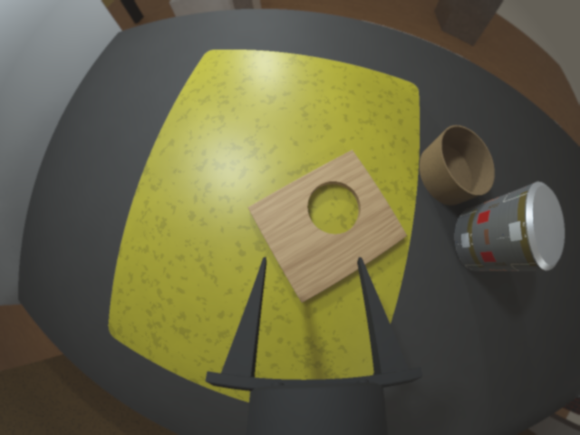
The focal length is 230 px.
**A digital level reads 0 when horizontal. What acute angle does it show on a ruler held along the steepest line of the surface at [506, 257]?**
90 deg

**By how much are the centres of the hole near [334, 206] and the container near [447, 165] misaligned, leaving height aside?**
14.6 cm

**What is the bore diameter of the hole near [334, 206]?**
5.1 cm

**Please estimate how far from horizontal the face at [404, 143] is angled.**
0 deg

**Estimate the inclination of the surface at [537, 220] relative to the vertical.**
90 deg

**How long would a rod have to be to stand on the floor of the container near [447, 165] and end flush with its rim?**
4.1 cm

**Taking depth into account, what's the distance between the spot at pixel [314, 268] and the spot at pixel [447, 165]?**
19.1 cm

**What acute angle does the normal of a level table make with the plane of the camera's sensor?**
79 deg

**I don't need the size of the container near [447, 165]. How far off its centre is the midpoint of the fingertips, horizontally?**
18.7 cm

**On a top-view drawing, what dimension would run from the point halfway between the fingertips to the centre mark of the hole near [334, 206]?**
5.4 cm

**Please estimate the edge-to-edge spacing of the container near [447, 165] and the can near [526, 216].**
0.9 cm

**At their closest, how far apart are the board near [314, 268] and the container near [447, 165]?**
5.6 cm

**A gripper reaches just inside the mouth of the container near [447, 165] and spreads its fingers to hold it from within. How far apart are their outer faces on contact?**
7.3 cm

